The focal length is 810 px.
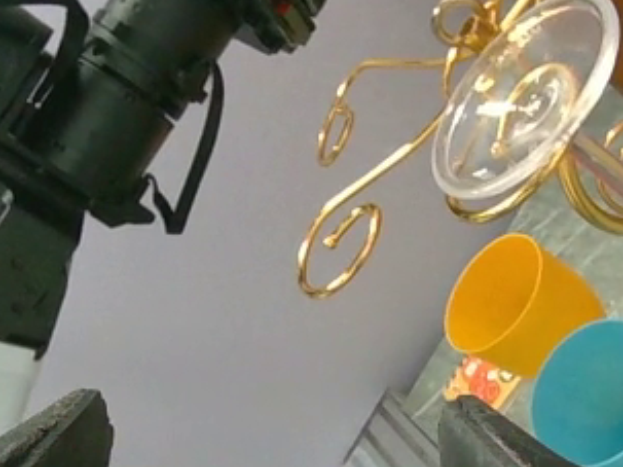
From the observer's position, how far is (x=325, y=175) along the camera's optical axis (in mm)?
781

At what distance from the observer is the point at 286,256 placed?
78.7cm

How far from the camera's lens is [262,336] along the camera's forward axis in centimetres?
79.8

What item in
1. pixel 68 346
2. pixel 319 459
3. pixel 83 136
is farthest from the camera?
pixel 319 459

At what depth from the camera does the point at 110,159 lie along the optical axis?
0.371 meters

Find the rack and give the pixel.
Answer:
(406,149)

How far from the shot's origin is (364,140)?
0.785 meters

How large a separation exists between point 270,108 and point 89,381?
1.011ft

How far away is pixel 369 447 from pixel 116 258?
0.331 meters

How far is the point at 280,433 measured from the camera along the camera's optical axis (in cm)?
82.8

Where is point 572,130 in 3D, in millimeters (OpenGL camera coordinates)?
(69, 27, -218)

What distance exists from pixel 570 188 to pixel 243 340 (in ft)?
1.588

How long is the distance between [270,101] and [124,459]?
376 mm

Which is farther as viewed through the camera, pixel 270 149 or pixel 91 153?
pixel 270 149

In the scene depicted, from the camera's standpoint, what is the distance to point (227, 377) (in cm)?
79.7

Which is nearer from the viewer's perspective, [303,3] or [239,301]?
[303,3]

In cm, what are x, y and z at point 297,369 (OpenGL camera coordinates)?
(-1.5, -13.9, -81.6)

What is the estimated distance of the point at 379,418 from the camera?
850 mm
